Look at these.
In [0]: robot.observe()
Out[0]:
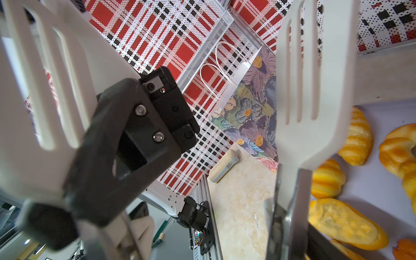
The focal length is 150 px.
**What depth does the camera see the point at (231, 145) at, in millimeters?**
887

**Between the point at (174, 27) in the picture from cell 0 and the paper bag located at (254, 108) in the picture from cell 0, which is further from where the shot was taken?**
point at (174, 27) in the picture from cell 0

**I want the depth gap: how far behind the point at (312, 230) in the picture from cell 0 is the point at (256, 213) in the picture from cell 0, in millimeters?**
358

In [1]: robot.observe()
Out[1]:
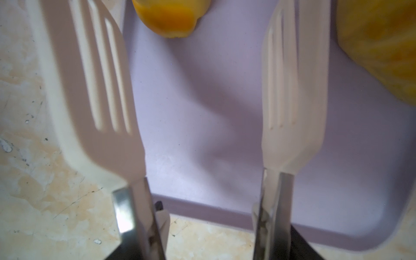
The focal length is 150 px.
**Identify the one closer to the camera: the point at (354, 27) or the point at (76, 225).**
point at (354, 27)

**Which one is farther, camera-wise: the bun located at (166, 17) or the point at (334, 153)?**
point at (334, 153)

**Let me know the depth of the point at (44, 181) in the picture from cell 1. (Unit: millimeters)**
145

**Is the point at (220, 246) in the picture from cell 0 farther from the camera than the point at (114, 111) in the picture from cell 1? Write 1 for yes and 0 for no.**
1

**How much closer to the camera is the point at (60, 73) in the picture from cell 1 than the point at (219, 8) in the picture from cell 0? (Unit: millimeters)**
667

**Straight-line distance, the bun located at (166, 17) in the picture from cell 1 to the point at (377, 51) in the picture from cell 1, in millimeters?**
141

